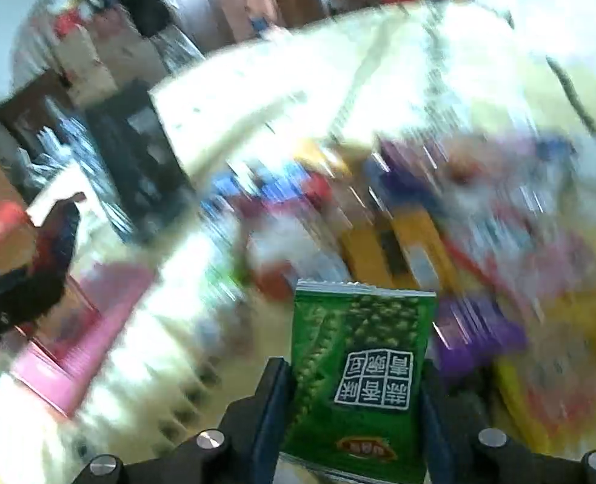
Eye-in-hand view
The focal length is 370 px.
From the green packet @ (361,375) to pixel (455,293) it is 150 millimeters.
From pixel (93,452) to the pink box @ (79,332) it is 129 millimeters.
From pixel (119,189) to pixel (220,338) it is 226 millimeters.
